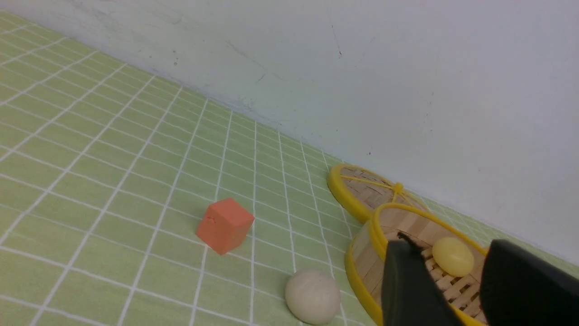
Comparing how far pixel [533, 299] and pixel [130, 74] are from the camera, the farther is pixel [130, 74].
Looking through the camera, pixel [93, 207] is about 14.2 inches away.
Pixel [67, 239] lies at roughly 12.4 inches from the camera.
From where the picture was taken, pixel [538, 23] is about 29.7 inches away.
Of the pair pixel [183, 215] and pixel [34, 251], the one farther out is pixel [183, 215].
